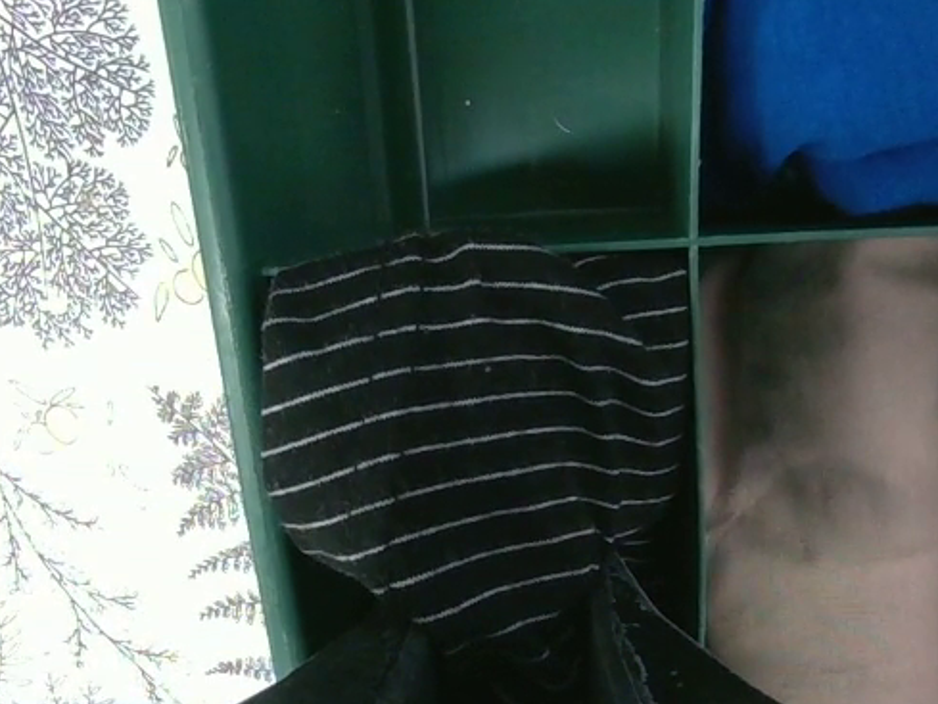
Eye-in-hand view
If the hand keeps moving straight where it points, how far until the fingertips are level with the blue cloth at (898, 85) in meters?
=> Estimated 0.022 m.
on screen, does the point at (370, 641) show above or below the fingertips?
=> The point at (370, 641) appears below the fingertips in the photo.
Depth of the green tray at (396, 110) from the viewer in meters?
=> That's 0.170 m.
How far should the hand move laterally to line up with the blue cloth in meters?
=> From here, 0.049 m to the right.
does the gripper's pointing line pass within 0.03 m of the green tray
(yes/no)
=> no
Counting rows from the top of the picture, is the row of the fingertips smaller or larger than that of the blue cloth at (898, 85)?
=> The row number is larger for the fingertips.
